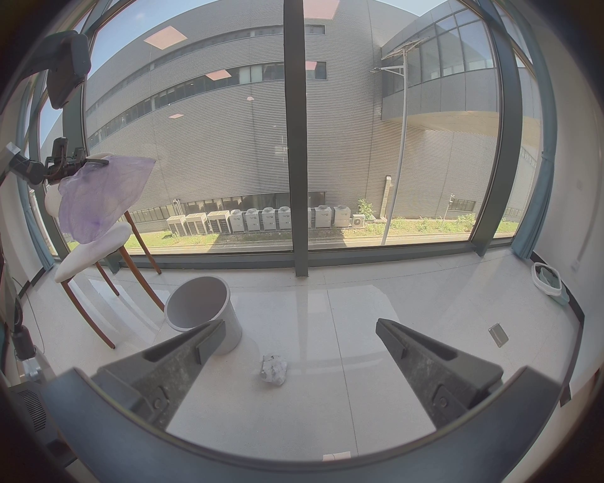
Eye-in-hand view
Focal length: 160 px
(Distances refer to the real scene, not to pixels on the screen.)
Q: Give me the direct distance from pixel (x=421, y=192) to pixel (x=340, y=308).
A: 31.6 inches
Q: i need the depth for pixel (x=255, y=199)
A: 32.1 inches
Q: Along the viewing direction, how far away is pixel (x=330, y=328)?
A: 23.5 inches
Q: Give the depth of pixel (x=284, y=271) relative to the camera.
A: 34.8 inches
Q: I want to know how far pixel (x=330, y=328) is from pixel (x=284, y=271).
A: 15.7 inches
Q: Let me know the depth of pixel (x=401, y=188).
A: 31.5 inches
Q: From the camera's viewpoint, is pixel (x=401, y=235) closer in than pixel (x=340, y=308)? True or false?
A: false
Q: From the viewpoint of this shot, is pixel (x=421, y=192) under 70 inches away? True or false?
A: true
